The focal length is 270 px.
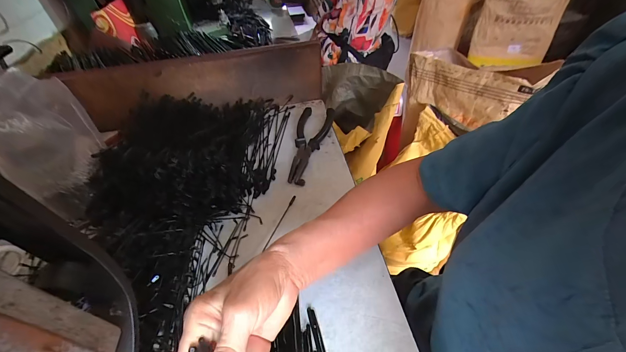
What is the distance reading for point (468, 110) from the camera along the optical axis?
2.693 feet

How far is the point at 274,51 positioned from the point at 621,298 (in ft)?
1.63

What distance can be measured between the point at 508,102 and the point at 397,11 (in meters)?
1.30

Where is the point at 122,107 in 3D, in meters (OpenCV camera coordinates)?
(-0.351, -0.127, 0.500)

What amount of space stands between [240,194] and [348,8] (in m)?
0.68

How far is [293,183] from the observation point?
40.7 cm

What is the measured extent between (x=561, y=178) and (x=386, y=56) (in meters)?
0.97

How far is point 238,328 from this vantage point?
0.18 meters

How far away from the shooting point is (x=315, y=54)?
19.47 inches

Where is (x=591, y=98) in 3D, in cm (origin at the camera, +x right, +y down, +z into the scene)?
(17.9, -5.0, 17.5)

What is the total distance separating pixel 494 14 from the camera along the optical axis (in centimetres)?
133.1

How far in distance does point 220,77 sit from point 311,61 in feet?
0.56

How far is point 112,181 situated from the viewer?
0.36 m

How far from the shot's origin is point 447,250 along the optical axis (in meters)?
0.87

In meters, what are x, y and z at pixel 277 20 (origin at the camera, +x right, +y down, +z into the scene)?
(-0.117, -0.514, 0.896)

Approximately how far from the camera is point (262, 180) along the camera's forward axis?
1.344ft

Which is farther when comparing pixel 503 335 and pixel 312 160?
pixel 312 160

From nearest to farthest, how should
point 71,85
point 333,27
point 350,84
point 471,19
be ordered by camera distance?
point 71,85
point 350,84
point 333,27
point 471,19

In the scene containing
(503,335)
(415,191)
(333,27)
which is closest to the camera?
(503,335)

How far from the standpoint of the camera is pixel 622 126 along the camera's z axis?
0.15 metres

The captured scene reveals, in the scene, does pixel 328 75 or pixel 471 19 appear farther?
pixel 471 19

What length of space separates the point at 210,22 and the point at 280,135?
1.956 feet

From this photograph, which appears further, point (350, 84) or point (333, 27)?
point (333, 27)
